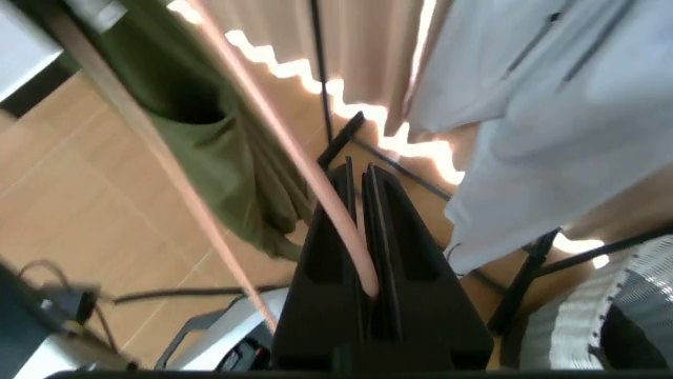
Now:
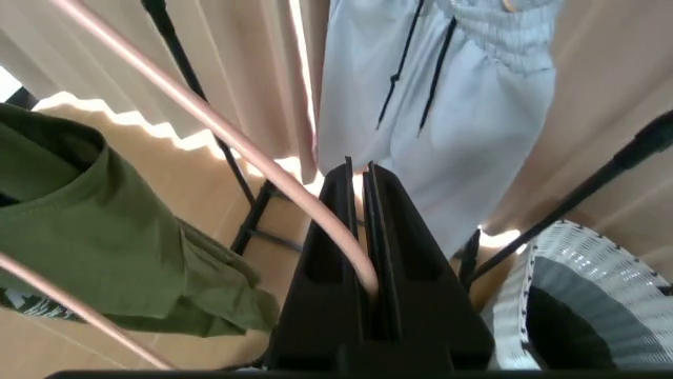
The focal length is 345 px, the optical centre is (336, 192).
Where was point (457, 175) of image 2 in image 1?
[600, 138]
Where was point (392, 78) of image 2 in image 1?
[549, 17]
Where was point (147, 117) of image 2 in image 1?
[251, 39]
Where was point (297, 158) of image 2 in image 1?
[385, 108]
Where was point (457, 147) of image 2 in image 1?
[619, 103]
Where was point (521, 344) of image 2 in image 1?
[587, 348]
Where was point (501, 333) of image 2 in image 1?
[563, 332]
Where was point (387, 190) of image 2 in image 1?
on the gripper
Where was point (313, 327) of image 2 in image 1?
on the gripper
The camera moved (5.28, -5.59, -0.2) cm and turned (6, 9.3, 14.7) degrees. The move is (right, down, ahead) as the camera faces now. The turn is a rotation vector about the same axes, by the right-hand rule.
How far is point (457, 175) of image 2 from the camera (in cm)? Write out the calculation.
Same point in image 1: (600, 138)
Lens distortion: small
Corrected for the turn = (600, 138) rotated by (-6, -9.3, -14.7) degrees = (502, 127)
Shift in y = 127 - 175 = -48 px
Pixels from centre = 127 - 192 = -65 px
Depth = (focal length * move down - pixels from centre * move ahead) / shift = (345 * (-5.59) - (-65) * (-0.2)) / (-48) = (-1928.55 - 13) / (-48) = -1941.55 / (-48) = 40.4 cm
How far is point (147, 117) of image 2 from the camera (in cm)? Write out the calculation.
Same point in image 1: (251, 39)
Lens distortion: small
Corrected for the turn = (251, 39) rotated by (-6, -9.3, -14.7) degrees = (160, 106)
Shift in x = 160 - 147 = 13 px
Pixels from centre = 160 - 336 = -176 px
Depth = (focal length * move right - pixels from centre * move ahead) / shift = (345 * 5.28 - (-176) * (-0.2)) / 13 = (1821.6 - 35.2) / 13 = 1786.4 / 13 = 137.4 cm
